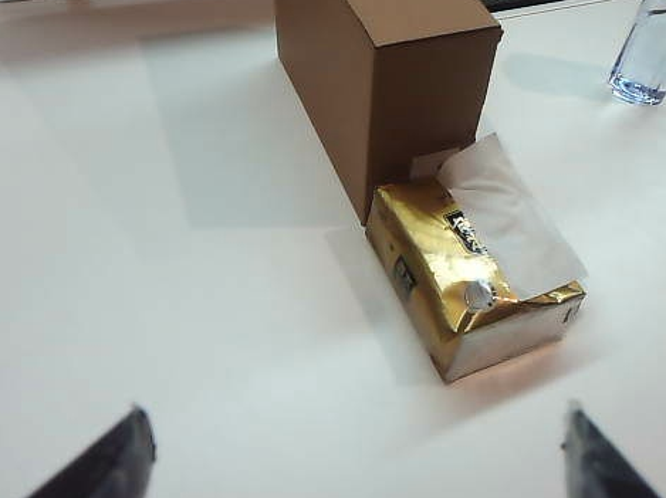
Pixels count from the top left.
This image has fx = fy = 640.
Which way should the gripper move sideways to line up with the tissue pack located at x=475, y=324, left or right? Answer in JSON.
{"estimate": "right"}
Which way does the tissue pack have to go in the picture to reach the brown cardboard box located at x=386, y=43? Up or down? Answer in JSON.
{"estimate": "up"}
